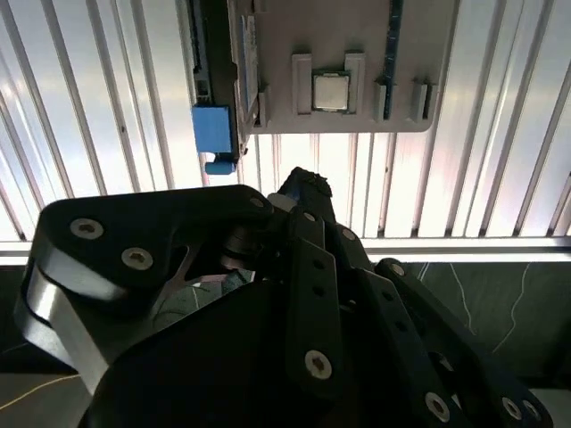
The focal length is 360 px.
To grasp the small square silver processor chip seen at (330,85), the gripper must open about 1.3 inches.
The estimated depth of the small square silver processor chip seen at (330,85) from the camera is 12.7 inches.
